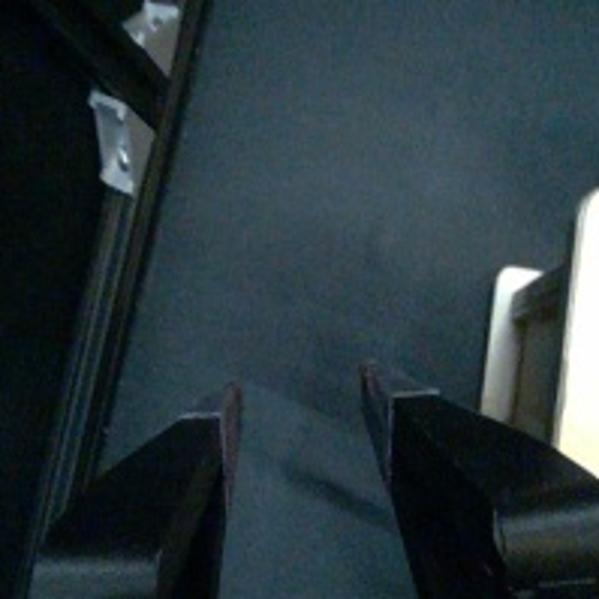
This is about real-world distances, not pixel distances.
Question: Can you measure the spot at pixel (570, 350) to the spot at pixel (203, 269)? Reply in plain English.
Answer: The estimated distance from the spot at pixel (203, 269) to the spot at pixel (570, 350) is 17.6 cm.

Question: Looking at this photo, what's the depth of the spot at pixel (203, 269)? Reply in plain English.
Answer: In this image, the depth of the spot at pixel (203, 269) is roughly 24.7 cm.

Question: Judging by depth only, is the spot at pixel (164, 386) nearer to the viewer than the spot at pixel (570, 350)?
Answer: no

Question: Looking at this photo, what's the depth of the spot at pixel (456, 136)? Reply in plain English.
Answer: The photo places the spot at pixel (456, 136) at a depth of 22.6 cm.

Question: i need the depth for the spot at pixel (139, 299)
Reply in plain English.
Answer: The camera is separated from the spot at pixel (139, 299) by 25.5 cm.

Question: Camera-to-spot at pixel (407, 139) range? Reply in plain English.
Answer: The range from the camera to the spot at pixel (407, 139) is 23.1 cm.

